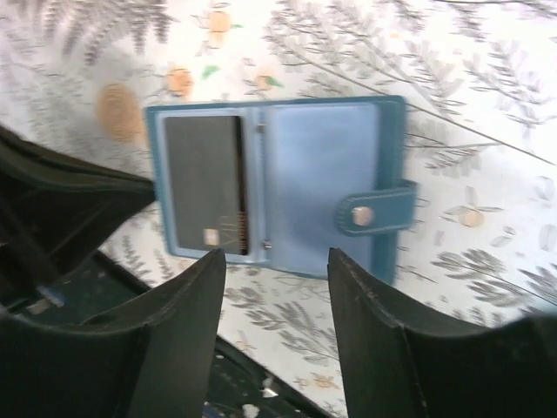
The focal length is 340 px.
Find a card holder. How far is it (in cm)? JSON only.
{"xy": [316, 165], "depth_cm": 18.6}
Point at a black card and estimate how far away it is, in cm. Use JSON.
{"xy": [204, 144], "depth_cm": 20.4}
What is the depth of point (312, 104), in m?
0.18
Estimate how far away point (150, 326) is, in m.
0.07
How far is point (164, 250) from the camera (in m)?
0.26
